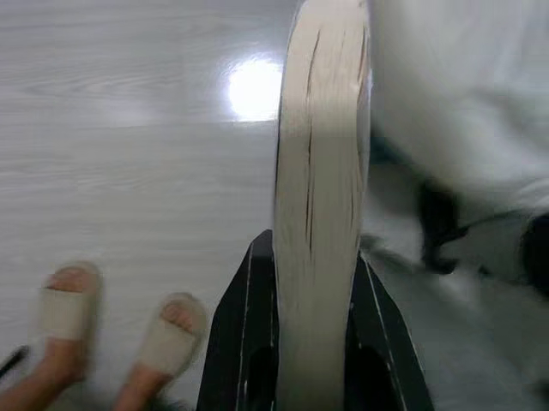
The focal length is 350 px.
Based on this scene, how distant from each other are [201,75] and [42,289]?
490 mm

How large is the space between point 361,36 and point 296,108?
19 millimetres

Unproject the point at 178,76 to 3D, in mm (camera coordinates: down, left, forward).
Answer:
(-230, 179, 636)

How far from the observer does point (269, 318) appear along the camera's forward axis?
0.065 metres

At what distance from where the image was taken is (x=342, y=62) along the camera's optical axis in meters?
0.065

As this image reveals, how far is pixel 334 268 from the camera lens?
0.208 ft

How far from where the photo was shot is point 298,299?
64 mm

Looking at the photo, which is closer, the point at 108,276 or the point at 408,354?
the point at 408,354

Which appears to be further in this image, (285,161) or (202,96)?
(202,96)

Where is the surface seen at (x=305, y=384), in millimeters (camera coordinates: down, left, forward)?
(34, -5, 64)

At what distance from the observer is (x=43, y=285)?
2.126 ft

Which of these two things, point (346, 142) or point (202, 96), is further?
point (202, 96)

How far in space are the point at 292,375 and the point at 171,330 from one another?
60.3 centimetres

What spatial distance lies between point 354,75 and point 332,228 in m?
0.028

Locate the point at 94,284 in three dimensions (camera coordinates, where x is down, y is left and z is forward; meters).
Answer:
(0.152, 0.335, 0.641)

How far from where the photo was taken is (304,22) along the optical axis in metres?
0.068

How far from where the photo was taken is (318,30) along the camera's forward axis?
6.7 centimetres

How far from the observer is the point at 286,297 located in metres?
0.065

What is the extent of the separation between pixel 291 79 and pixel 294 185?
0.020 m

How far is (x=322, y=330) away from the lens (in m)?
0.064
